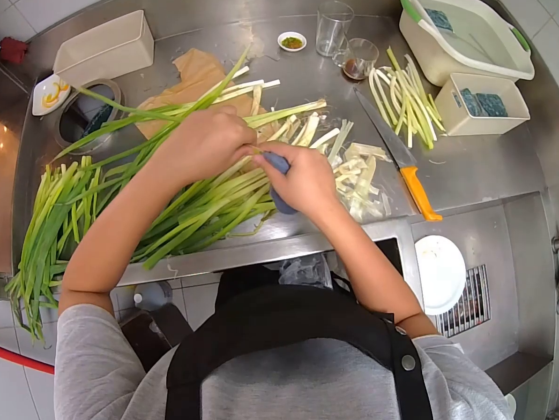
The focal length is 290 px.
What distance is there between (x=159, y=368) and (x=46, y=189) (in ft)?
1.94

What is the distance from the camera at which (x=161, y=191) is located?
0.28m

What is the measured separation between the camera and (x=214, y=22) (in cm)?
68.4

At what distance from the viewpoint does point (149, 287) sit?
1151 mm

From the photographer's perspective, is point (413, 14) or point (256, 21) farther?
point (256, 21)

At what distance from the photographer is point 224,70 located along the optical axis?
0.64 meters

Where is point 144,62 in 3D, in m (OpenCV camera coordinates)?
(-0.341, -0.391, 0.620)

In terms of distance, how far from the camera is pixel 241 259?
0.51 m

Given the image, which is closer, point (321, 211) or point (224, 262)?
point (321, 211)

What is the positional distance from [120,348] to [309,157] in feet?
1.02

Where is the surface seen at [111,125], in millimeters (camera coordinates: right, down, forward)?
(-381, -203, 564)

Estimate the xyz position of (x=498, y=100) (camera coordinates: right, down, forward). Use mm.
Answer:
(634, -328, 609)

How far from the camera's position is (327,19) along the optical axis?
56.5 cm

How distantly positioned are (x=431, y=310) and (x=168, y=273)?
725 millimetres

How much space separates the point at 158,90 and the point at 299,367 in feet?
2.21

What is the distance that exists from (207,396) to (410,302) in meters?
0.29

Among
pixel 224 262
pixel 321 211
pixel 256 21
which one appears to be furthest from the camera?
pixel 256 21

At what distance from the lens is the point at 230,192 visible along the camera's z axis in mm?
558

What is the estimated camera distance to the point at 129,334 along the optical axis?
3.420 feet

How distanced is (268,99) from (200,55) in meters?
0.22

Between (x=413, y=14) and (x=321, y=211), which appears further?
(x=413, y=14)

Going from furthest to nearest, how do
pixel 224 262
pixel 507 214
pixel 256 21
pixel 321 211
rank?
pixel 507 214 → pixel 256 21 → pixel 224 262 → pixel 321 211

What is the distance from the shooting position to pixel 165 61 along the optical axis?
2.152ft
